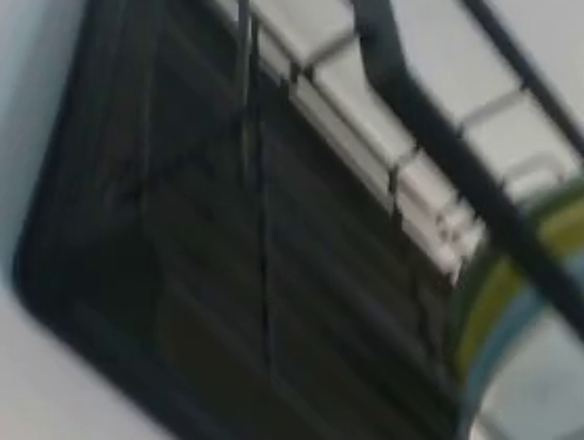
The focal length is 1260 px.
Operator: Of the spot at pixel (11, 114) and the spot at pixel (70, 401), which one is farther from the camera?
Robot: the spot at pixel (11, 114)
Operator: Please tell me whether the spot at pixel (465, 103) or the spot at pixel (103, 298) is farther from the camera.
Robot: the spot at pixel (465, 103)
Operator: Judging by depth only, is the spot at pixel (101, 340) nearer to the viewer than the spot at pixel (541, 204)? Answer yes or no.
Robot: yes
